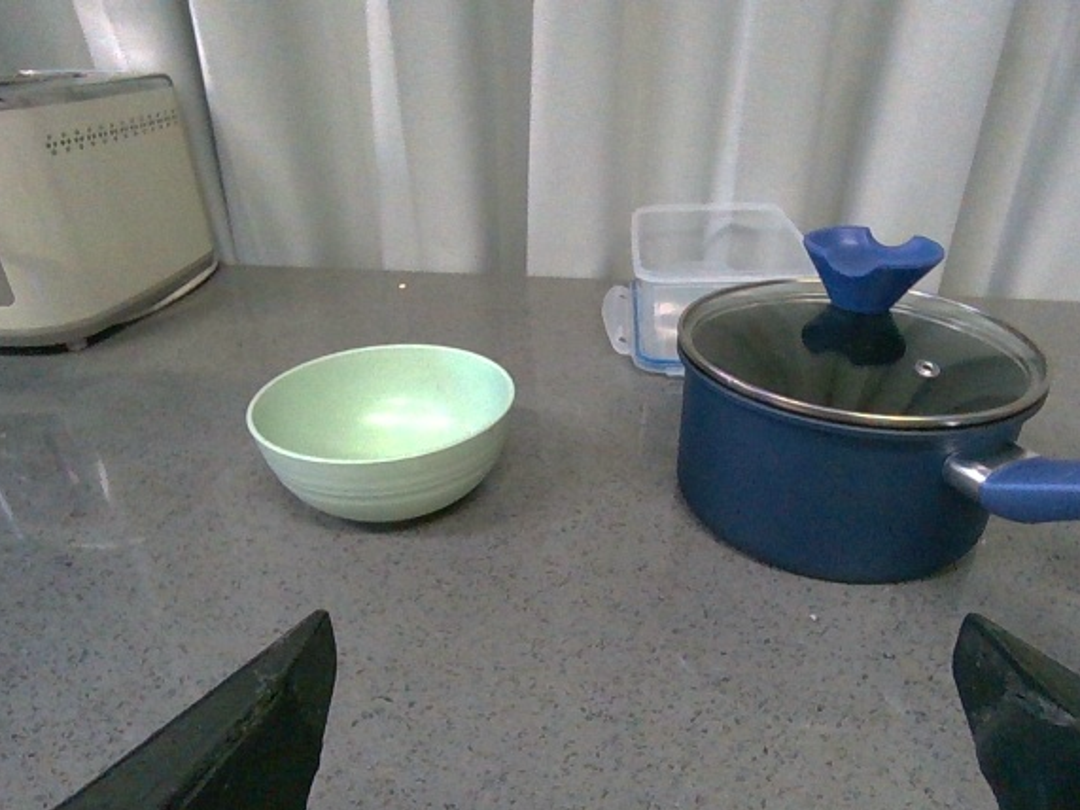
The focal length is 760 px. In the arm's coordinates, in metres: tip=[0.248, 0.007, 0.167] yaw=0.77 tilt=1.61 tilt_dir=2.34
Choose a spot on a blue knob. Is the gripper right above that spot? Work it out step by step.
Blue knob: pixel (870, 265)
Spot straight below the gripper: below the image
Offset right in the image ≈ 0.123 m
Offset up in the image ≈ 0.251 m
Image right, in the arm's axes = (cos(yaw), sin(yaw)) = (cos(0.77), sin(0.77)) = (0.718, 0.696)
Image up, in the arm's axes = (-sin(yaw), cos(yaw)) = (-0.696, 0.718)
Move = offset right × image right + offset up × image up = 0.123 × (0.718, 0.696) + 0.251 × (-0.696, 0.718) = (-0.086, 0.266) m
Target = tip + move = (0.248, 0.007) + (-0.086, 0.266) = (0.162, 0.273) m
Distance to move = √((-0.086)² + 0.266²) = 0.280 m
Lined up (within 0.02 m)? 0.280 ≥ 0.02, so no
